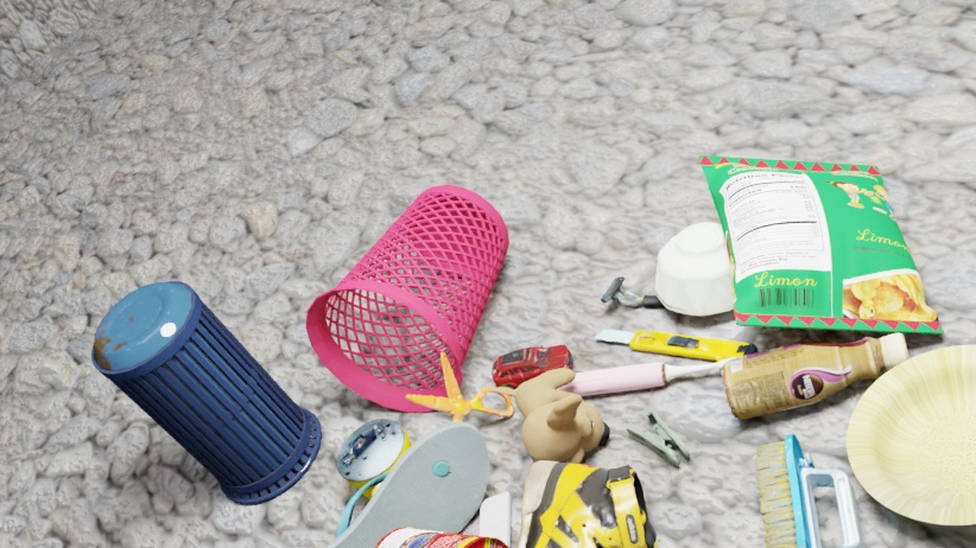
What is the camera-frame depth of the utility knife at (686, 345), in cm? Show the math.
Edges: (596, 334), (753, 353)
True size across the line of sight ≈ 16.5 cm
Apparent size = √((753 - 596)² + (353 - 334)²) = 158 px
Focal length ≈ 1090 px
Depth = focal length · true size / apparent size = 1090 · 16.5 / 158 = 113.8 cm
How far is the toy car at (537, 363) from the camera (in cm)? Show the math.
Edges: (492, 377), (568, 349)
True size across the line of sight ≈ 8.9 cm
Apparent size = √((568 - 492)² + (377 - 349)²) = 81 px
Depth = focal length · true size / apparent size = 1090 · 8.9 / 81 = 119.8 cm
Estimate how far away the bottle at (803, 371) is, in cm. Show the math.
Edges: (725, 392), (908, 349)
True size across the line of sight ≈ 17.5 cm
Apparent size = √((908 - 725)² + (392 - 349)²) = 188 px
Depth = focal length · true size / apparent size = 1090 · 17.5 / 188 = 101.5 cm
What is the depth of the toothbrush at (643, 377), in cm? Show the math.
Edges: (562, 387), (722, 367)
True size across the line of sight ≈ 16.6 cm
Apparent size = √((722 - 562)² + (387 - 367)²) = 161 px
Depth = focal length · true size / apparent size = 1090 · 16.6 / 161 = 112.4 cm
